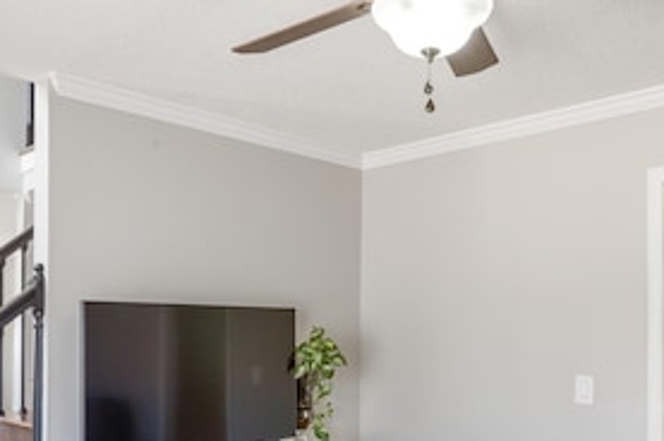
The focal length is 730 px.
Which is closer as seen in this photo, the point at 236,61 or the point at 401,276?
the point at 236,61

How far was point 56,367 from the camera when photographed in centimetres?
288

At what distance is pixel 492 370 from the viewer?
362 cm

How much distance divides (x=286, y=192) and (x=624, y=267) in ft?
5.64

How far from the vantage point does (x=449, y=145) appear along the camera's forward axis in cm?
394

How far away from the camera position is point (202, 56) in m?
2.83

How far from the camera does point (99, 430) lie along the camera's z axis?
2.85m

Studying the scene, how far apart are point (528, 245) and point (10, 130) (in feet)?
12.2

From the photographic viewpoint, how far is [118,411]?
290 centimetres

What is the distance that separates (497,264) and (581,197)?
20.6 inches

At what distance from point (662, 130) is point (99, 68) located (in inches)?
93.0

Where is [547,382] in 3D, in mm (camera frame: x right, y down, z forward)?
(1027, 780, 3408)

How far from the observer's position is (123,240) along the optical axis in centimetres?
318

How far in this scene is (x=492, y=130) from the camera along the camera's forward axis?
375 centimetres

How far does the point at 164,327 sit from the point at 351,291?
1423 millimetres

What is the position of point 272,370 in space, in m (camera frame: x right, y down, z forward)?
(-0.30, 0.74, 3.49)

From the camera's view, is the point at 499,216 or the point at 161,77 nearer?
the point at 161,77

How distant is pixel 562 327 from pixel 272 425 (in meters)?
1.46

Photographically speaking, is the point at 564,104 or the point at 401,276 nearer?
the point at 564,104

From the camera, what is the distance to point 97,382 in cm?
286

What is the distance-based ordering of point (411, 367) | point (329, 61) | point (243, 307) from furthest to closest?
point (411, 367) > point (243, 307) > point (329, 61)

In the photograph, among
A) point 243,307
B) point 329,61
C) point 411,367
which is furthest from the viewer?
point 411,367

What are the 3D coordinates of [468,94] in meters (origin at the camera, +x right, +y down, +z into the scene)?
(0.59, -0.53, 3.25)
